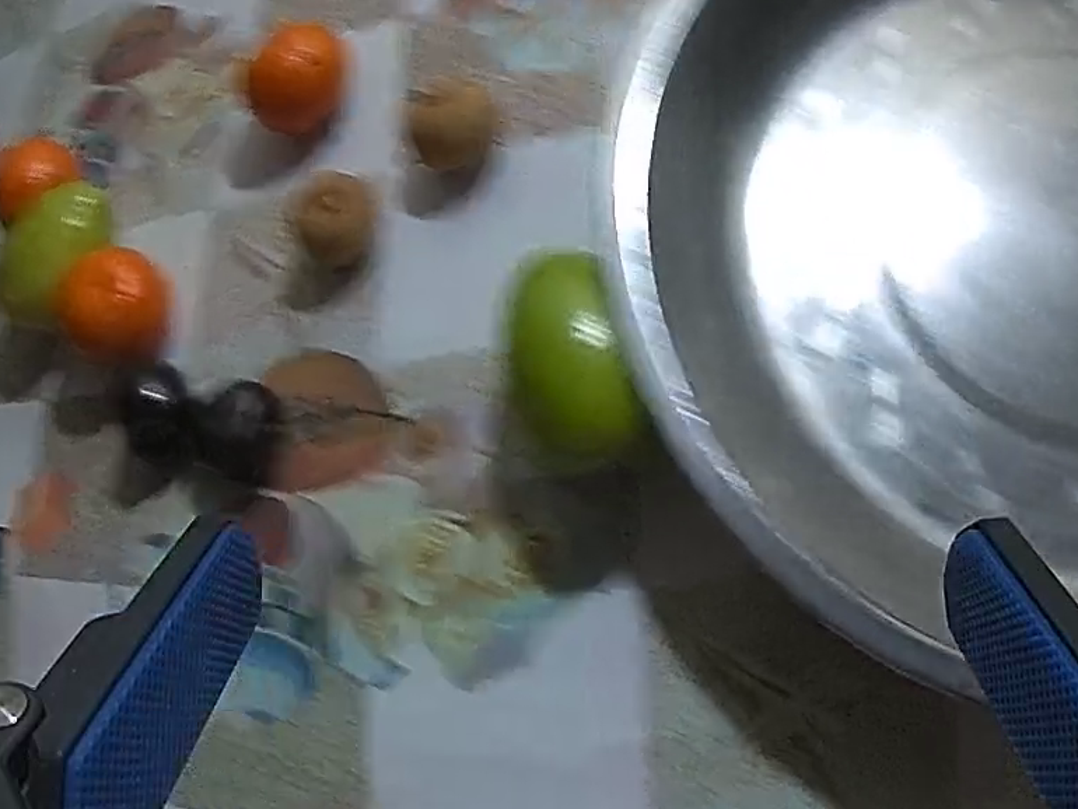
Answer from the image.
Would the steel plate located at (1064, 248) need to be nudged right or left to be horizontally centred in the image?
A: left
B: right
A: left
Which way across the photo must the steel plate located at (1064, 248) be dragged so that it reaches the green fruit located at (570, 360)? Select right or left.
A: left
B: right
A: left
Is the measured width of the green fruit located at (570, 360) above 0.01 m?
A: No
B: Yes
B: Yes
